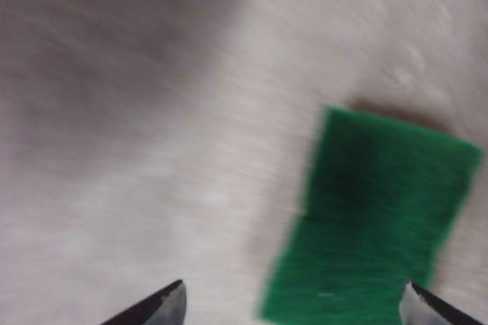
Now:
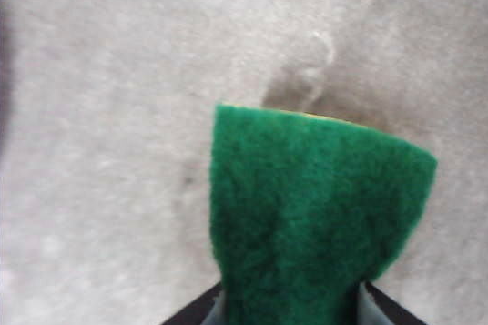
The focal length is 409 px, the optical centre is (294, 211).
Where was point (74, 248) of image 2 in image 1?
[230, 200]
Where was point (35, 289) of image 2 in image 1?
[203, 228]
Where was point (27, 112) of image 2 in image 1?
[204, 109]
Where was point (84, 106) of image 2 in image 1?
[241, 105]
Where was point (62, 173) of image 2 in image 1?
[225, 149]
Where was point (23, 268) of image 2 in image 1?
[196, 214]
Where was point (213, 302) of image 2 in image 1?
on the gripper
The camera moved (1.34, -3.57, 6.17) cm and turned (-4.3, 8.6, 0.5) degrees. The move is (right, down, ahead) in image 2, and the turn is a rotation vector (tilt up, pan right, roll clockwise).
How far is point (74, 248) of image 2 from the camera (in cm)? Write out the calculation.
Same point in image 1: (230, 200)
Lens distortion: small
Without the rotation = (230, 200) rotated by (4.3, -8.6, -0.5) degrees = (164, 169)
Disparity in x = 164 - 74 = 90 px
Pixels from centre = 164 - 294 = -130 px
Depth = (focal length × move right - pixels from centre × move ahead) / disparity = (409 × 1.34 - (-130) × 6.17) / 90 = (548.06 - (-802.1)) / 90 = 1350.16 / 90 = 15.0 cm
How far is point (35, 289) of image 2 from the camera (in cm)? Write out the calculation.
Same point in image 1: (203, 228)
Lens distortion: small
Without the rotation = (203, 228) rotated by (4.3, -8.6, -0.5) degrees = (136, 198)
Disparity in x = 136 - 35 = 101 px
Pixels from centre = 136 - 294 = -158 px
Depth = (focal length × move right - pixels from centre × move ahead) / disparity = (409 × 1.34 - (-158) × 6.17) / 101 = (548.06 - (-974.86)) / 101 = 1522.92 / 101 = 15.1 cm
